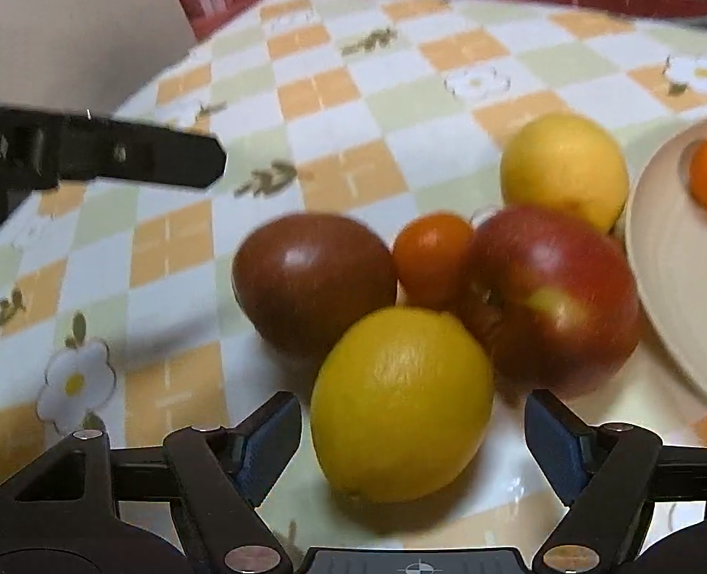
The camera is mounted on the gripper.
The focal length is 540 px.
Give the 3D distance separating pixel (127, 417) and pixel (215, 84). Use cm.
30.4 cm
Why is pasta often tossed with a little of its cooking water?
The starch in the water helps the sauce thicken and cling to the pasta.
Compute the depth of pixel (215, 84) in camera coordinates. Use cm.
43.1 cm
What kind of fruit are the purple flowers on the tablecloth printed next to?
The flowers printed on the tablecloth are white with yellow centres, not purple.
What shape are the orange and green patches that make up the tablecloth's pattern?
They are squares, laid out in a checked pattern.
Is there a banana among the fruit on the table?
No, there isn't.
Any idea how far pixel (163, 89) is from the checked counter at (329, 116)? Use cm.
21.1 cm
